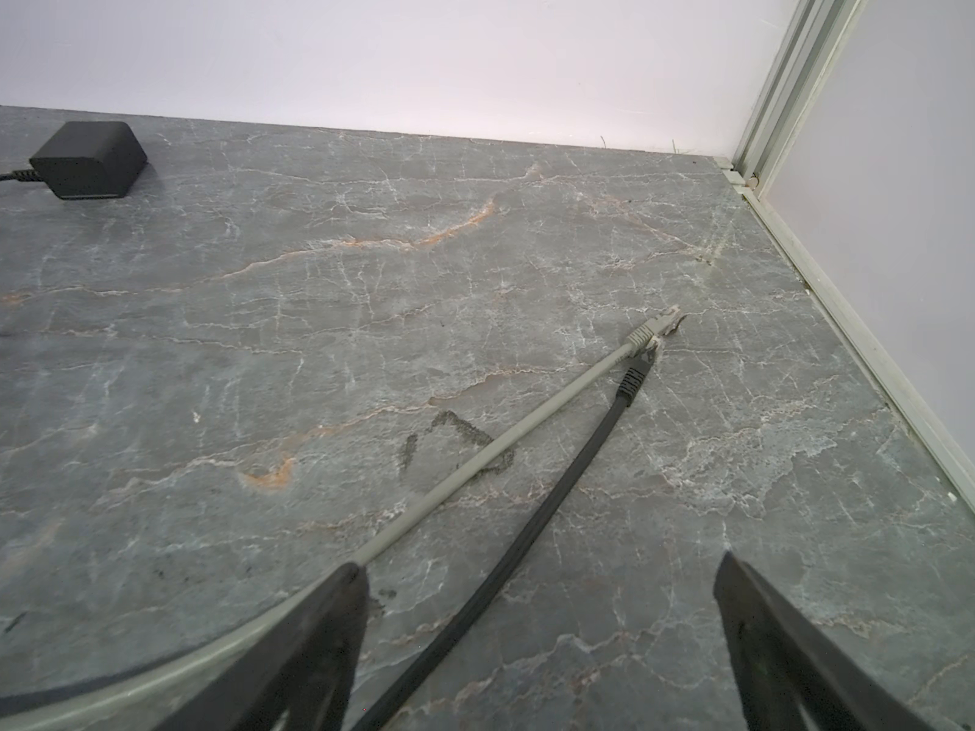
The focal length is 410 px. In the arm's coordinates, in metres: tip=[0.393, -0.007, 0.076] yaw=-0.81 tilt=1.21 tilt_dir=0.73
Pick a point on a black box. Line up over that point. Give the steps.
Black box: at (92, 158)
Spot straight below the gripper: (524, 640)
Gap right in the picture ≈ -0.269 m
Gap up in the picture ≈ 0.225 m
Picture right, in the arm's axes = (cos(yaw), sin(yaw)) = (cos(-0.81), sin(-0.81)) = (0.689, -0.724)
Picture up, in the arm's axes = (-sin(yaw), cos(yaw)) = (0.724, 0.689)
Move = gap right · picture right + gap up · picture up = -0.269 · (0.689, -0.724) + 0.225 · (0.724, 0.689) = (-0.022, 0.350) m
Target = tip + move = (0.393, -0.007) + (-0.022, 0.350) = (0.371, 0.343) m
Length of the move = √((-0.022)² + 0.350²) = 0.351 m
Lined up before moving (within 0.02 m)? 0.351 ≥ 0.02, so no
